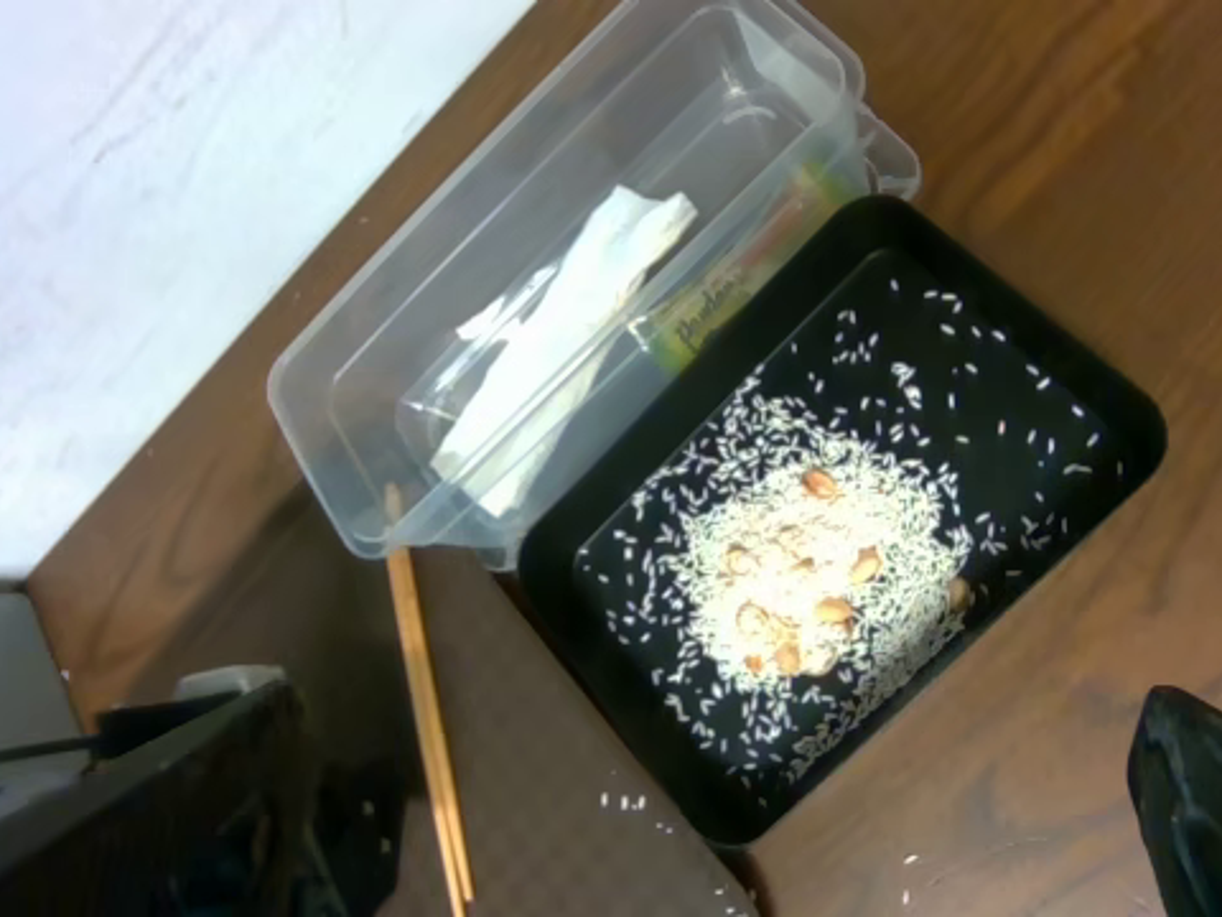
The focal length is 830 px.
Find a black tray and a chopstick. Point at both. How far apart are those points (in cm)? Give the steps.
Black tray: at (1039, 393), depth ≈ 38.7 cm
Chopstick: at (446, 836), depth ≈ 45.2 cm
Offset in the image plane ≈ 38.4 cm
Depth offset = 45.2 - 38.7 = 6.5 cm
Total distance = sqrt(offset in the image plane^2 + depth offset^2) = sqrt(38.4^2 + 6.5^2) = 38.9 cm
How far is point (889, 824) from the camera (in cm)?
37.4
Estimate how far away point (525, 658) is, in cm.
45.6
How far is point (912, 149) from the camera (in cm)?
42.6
